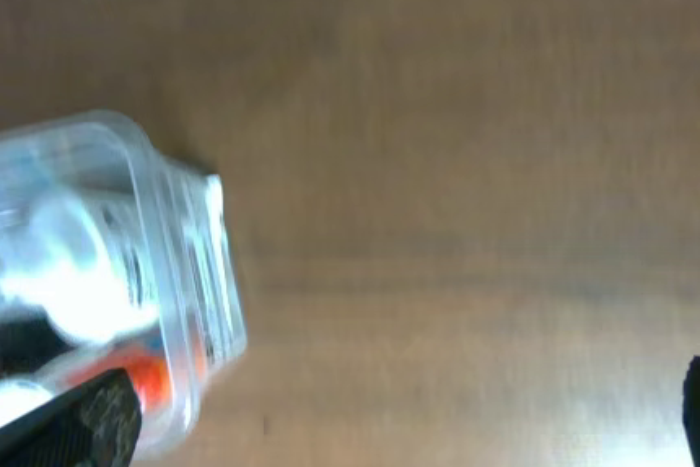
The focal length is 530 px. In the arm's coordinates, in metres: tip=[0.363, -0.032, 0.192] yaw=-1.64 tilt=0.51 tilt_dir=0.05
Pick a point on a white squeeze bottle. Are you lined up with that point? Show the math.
White squeeze bottle: pixel (65, 266)
Where the gripper would land: (414, 294)
Gap right in the image ~ -0.133 m
Gap up in the image ~ 0.018 m
Image right, in the arm's axes = (cos(yaw), sin(yaw)) = (cos(-1.64), sin(-1.64)) = (-0.069, -0.998)
Image up, in the arm's axes = (-sin(yaw), cos(yaw)) = (0.998, -0.069)
Move = gap right * image right + gap up * image up = -0.133 * (-0.069, -0.998) + 0.018 * (0.998, -0.069) = (0.027, 0.131) m
Goal = tip + move = (0.363, -0.032) + (0.027, 0.131) = (0.390, 0.099) m
Length of the move = sqrt(0.027**2 + 0.131**2) = 0.134 m
Lined up (within 0.02 m)? 0.134 >= 0.02, so no
